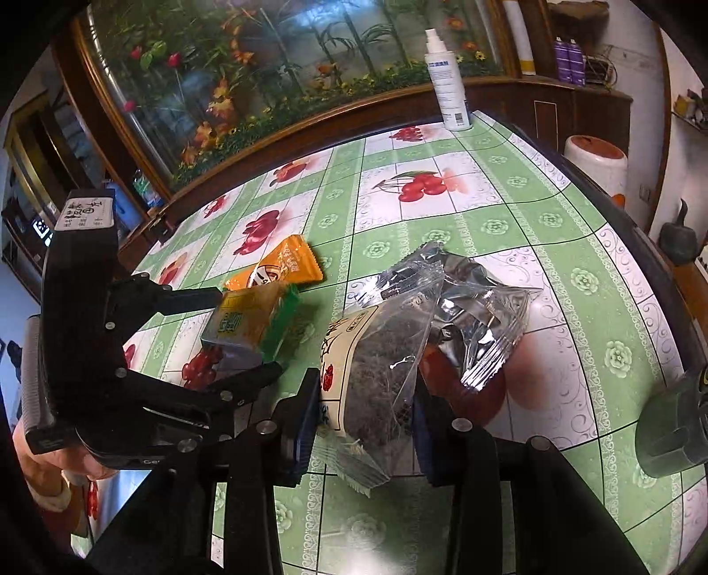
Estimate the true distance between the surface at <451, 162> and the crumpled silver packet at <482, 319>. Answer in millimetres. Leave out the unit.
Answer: 233
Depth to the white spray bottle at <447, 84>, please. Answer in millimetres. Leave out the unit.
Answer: 280
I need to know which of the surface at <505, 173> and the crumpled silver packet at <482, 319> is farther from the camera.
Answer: surface at <505, 173>
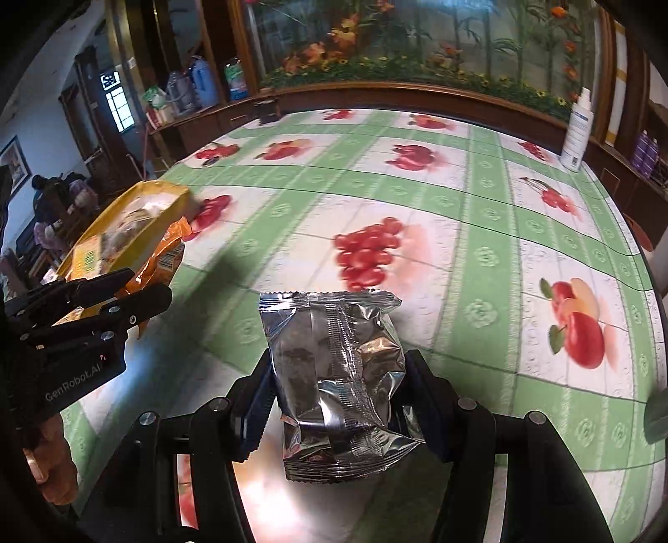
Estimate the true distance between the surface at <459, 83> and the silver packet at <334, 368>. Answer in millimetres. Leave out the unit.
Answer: 1244
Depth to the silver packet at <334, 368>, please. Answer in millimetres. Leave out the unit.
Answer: 98
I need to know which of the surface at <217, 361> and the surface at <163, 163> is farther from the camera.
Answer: surface at <163, 163>
